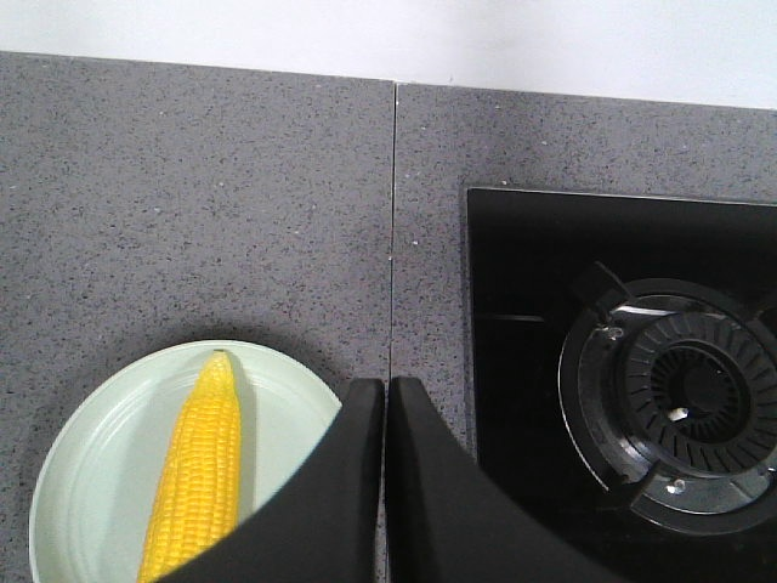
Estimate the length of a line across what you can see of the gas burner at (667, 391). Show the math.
True span ≈ 17.3 cm
Endpoints: (667, 279), (667, 527)
Apparent span = 527 - 279 = 248 px
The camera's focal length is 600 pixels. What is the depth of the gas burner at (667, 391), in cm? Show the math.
Distance = focal length × true span / apparent span = 600 × 17.3 / 248 = 41.9 cm
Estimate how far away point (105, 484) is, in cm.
36.7
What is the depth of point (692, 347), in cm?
41.6
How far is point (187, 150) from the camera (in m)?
0.48
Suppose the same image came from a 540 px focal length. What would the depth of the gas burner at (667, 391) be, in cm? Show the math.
Distance = focal length × true span / apparent span = 540 × 17.3 / 248 = 37.7 cm
